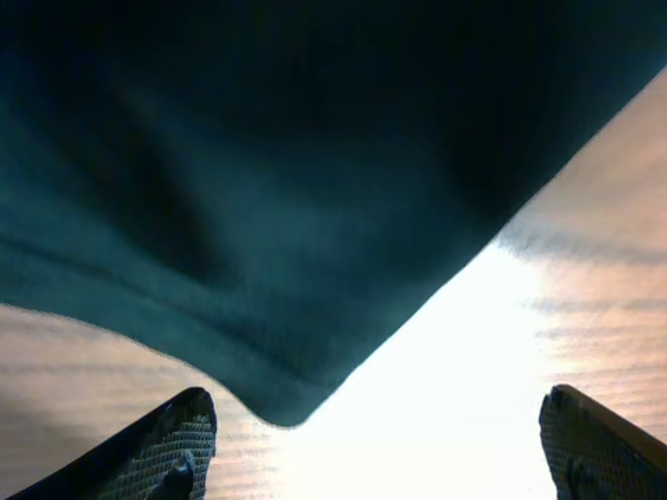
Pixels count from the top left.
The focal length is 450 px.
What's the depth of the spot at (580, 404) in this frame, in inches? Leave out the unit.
3.1
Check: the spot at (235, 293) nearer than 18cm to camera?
yes
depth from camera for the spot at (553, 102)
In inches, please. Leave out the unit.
3.9
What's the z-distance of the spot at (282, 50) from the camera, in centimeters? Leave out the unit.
9.6
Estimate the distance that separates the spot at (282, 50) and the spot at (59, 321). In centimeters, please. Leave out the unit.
9.6
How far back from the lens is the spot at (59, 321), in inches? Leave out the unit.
5.2
